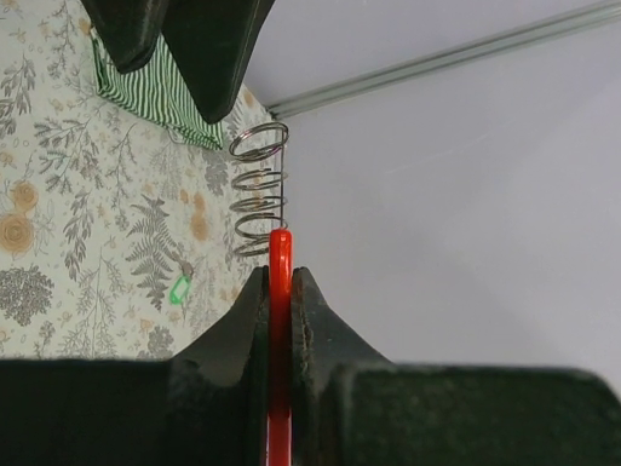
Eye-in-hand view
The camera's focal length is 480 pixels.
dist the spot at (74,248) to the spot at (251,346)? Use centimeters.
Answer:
As the crow flies, the spot at (74,248) to the spot at (251,346) is 48.9 centimetres.
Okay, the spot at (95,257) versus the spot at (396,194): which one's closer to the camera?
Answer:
Weighing the spot at (95,257) against the spot at (396,194) for camera distance, the nearer is the spot at (95,257).
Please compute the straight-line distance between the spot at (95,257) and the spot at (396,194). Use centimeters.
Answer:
The spot at (95,257) and the spot at (396,194) sit about 58.0 centimetres from each other.
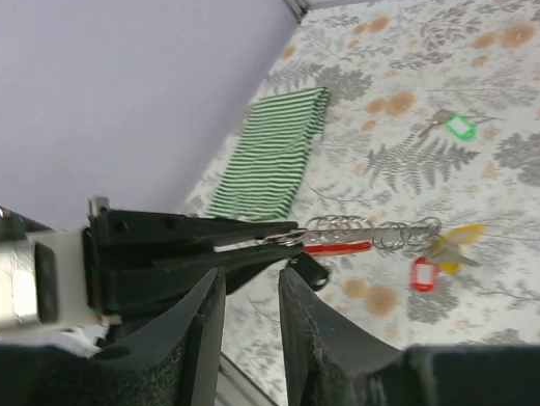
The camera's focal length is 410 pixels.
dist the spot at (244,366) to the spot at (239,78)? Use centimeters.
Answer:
As the crow flies, the spot at (244,366) to the spot at (239,78) is 65.6 centimetres.
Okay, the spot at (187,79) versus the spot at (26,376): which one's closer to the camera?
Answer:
Weighing the spot at (187,79) against the spot at (26,376) for camera distance, the nearer is the spot at (26,376).
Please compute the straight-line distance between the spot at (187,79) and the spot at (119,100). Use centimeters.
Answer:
The spot at (187,79) and the spot at (119,100) sit about 15.6 centimetres from each other.
